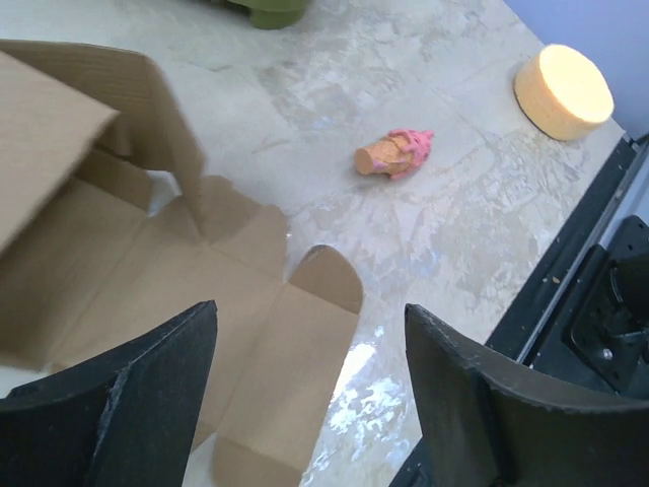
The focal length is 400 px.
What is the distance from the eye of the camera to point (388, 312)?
0.299 m

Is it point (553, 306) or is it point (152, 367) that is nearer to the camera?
point (152, 367)

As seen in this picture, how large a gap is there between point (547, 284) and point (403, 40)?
28.8cm

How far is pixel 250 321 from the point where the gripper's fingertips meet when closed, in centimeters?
12.4

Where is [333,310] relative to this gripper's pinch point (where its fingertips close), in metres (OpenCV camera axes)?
(0.010, 0.022, 0.136)

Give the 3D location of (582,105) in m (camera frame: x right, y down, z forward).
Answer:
(0.272, -0.153, 0.423)

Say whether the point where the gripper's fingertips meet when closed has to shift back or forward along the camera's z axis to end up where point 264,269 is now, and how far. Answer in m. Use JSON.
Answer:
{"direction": "forward", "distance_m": 0.129}

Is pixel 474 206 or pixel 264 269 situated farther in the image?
pixel 474 206

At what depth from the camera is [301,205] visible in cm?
30.5

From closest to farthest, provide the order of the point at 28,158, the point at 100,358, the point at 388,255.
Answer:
the point at 100,358 → the point at 28,158 → the point at 388,255

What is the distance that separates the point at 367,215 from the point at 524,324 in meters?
0.167

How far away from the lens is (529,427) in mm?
58

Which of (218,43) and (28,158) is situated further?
(218,43)

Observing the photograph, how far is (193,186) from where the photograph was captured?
23.8 centimetres

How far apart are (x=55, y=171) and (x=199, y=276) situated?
0.389ft

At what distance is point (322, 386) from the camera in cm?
26.3

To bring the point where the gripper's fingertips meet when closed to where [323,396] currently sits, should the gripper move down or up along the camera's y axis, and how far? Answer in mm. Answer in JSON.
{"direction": "down", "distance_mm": 74}

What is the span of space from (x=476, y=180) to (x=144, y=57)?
302mm

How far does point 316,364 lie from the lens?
0.875ft

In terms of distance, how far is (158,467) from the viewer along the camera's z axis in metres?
0.097

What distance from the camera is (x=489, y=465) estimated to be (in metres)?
0.073

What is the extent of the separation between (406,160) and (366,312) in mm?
126

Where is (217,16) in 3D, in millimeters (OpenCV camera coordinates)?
(-99, -200, 340)

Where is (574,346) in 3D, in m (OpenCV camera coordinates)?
(0.210, 0.086, 0.338)

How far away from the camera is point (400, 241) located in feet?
1.067

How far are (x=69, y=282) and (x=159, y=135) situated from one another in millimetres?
102

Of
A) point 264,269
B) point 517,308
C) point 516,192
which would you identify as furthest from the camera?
point 516,192
